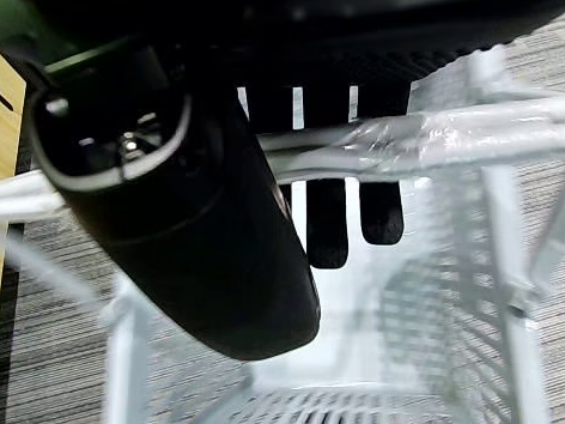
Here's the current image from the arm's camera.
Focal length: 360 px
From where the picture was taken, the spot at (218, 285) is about 3.1in away.
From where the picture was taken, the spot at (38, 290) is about 28.0in away.
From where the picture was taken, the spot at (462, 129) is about 3.6in away.
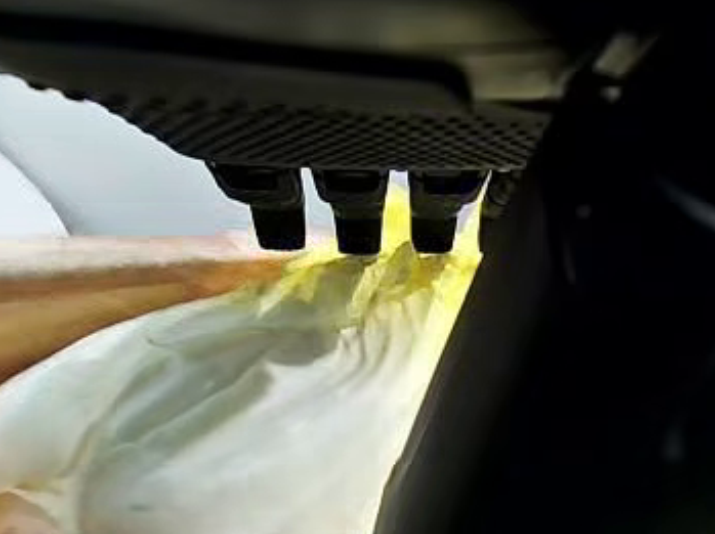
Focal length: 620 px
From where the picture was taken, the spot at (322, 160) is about 3.6in away.
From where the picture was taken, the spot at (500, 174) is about 4.4in away.
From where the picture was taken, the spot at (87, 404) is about 4.7in away.
